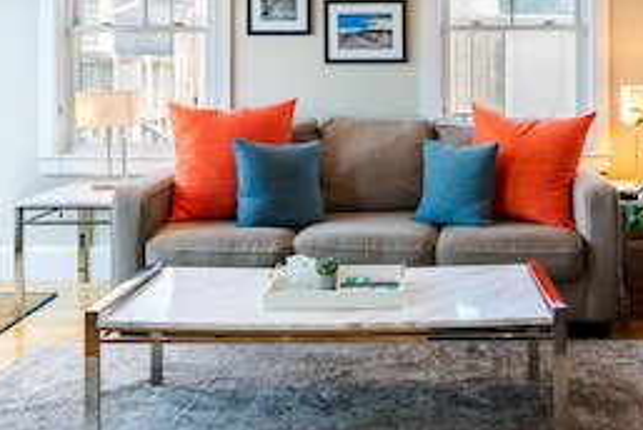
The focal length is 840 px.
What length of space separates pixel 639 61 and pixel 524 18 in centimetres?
68

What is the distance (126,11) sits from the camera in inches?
190

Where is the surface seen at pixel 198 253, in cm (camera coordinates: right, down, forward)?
(-50, 16, 364)

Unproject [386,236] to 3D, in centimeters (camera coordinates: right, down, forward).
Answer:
(29, 9, 358)

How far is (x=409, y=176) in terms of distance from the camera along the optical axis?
419cm

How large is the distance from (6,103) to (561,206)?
10.1ft

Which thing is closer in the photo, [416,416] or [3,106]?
[416,416]

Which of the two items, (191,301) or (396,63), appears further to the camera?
(396,63)

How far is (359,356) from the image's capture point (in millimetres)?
3410

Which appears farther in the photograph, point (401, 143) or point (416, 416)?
point (401, 143)

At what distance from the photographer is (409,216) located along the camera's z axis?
4.01 meters

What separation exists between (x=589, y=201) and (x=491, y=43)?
143 centimetres

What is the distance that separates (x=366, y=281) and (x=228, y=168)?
1.52 metres

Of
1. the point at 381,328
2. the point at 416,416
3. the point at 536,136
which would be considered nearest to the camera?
the point at 381,328

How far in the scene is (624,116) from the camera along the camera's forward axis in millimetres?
4316

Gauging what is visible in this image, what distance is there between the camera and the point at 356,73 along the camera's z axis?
459 cm

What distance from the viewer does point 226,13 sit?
15.2 feet

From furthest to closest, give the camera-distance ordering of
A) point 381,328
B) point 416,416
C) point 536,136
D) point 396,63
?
point 396,63 → point 536,136 → point 416,416 → point 381,328

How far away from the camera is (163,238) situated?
12.1ft

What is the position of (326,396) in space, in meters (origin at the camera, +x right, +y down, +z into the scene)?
(0.03, 0.63, 2.97)

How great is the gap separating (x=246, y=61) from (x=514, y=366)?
2.35m

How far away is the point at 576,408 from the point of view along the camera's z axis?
8.96 feet

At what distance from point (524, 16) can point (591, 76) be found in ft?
1.65
